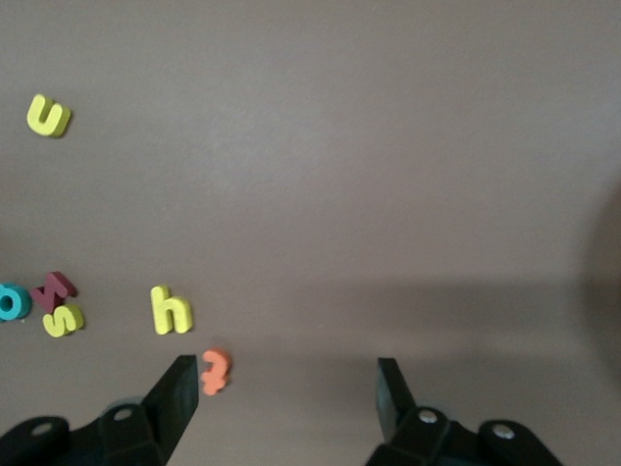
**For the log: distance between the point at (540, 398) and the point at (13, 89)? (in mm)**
419 millimetres.

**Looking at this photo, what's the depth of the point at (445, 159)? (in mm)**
239 millimetres.

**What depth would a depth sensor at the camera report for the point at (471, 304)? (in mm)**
242 millimetres.

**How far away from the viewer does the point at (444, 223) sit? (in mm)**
241 millimetres.

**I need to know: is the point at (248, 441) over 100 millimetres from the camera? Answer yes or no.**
Yes.

